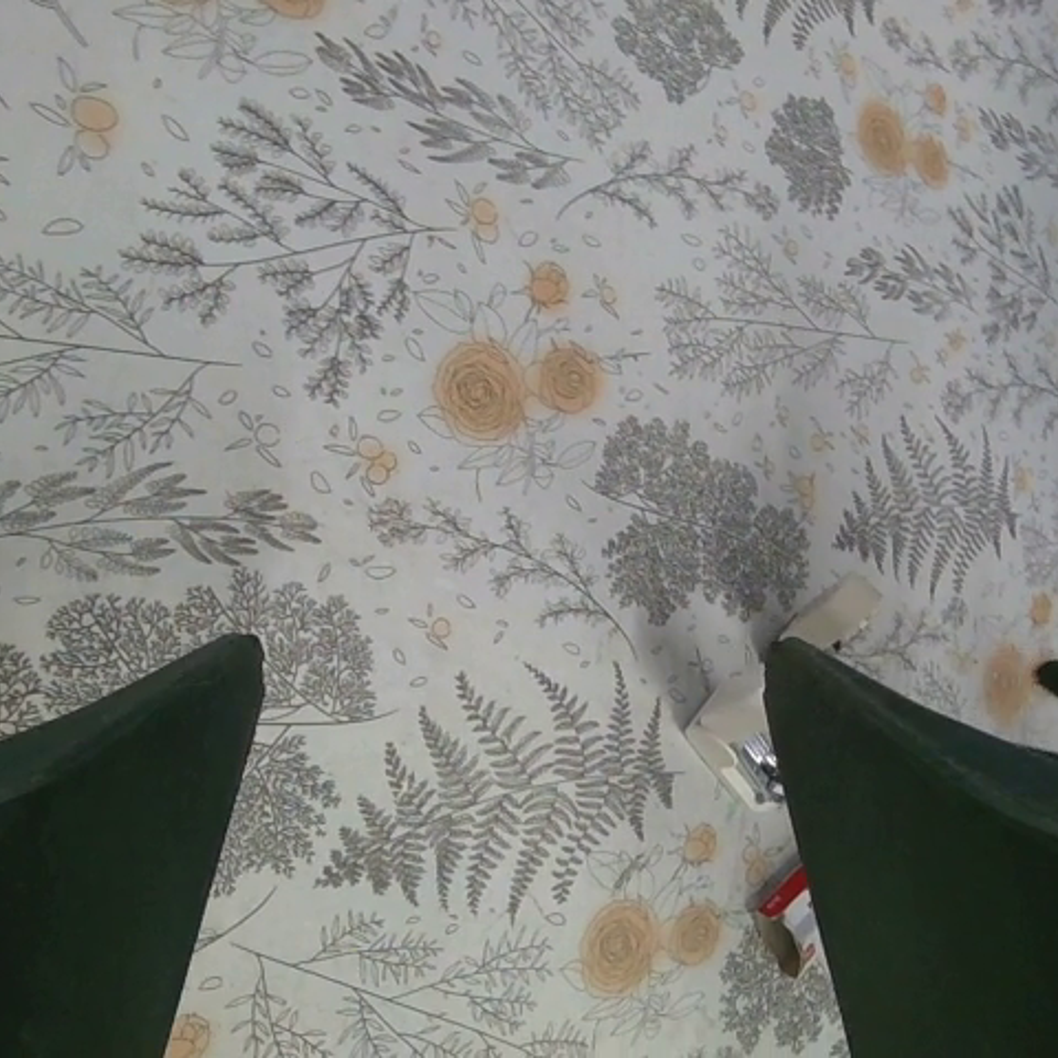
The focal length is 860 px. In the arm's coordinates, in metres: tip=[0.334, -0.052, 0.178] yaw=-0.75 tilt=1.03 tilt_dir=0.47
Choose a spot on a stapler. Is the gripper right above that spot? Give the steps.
Stapler: at (735, 715)
Going straight down, the gripper lands at: (274, 620)
Gap right in the image: about 0.176 m
Gap up in the image: about -0.039 m
Image right, in the arm's axes = (cos(yaw), sin(yaw)) = (cos(-0.75), sin(-0.75)) = (0.732, -0.682)
Image up, in the arm's axes = (-sin(yaw), cos(yaw)) = (0.682, 0.732)
Move = gap right * image right + gap up * image up = 0.176 * (0.732, -0.682) + (-0.039) * (0.682, 0.732) = (0.102, -0.149) m
New position = tip + move = (0.334, -0.052) + (0.102, -0.149) = (0.436, -0.201) m
Distance to move = sqrt(0.102^2 + (-0.149)^2) = 0.181 m
Lined up (within 0.02 m)? 0.181 >= 0.02, so no
